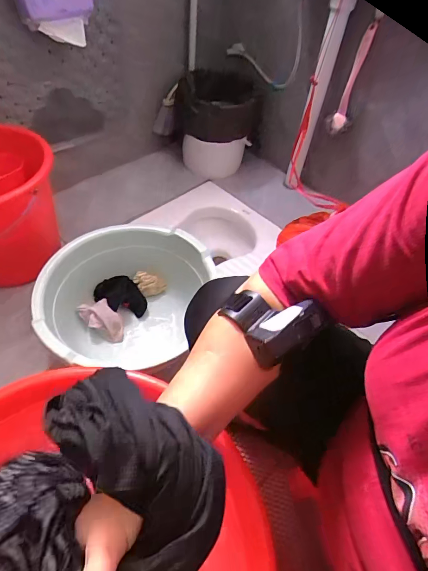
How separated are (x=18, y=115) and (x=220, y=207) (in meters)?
0.63

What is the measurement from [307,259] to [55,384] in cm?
49.3

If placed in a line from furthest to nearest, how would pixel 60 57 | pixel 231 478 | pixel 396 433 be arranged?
1. pixel 60 57
2. pixel 231 478
3. pixel 396 433

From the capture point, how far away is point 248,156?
127.0 cm

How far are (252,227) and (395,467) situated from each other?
1032 millimetres

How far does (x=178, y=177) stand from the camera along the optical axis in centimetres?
121.1

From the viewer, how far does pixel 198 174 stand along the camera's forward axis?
124.1 cm

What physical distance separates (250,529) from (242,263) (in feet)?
2.17

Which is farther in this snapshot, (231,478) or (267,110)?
(267,110)

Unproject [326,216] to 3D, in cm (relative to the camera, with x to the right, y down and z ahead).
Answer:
(34.3, -21.0, 109.0)

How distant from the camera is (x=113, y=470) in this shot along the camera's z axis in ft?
0.74

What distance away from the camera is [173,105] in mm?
1219

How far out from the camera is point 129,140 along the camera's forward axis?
132.7 cm

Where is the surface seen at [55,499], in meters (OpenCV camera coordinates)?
(-0.116, 0.156, 0.261)

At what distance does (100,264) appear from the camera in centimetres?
86.3

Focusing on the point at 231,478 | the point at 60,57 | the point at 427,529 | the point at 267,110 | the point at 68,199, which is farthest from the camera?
the point at 267,110

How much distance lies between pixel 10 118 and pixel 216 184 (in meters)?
0.64

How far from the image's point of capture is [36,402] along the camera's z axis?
598 millimetres

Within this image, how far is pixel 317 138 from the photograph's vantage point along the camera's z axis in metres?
1.14

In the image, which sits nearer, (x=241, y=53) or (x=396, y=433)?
(x=396, y=433)

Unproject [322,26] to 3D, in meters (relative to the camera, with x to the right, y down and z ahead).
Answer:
(0.311, -0.742, 1.022)

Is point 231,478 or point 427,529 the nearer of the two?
point 427,529

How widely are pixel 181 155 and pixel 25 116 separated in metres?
0.46
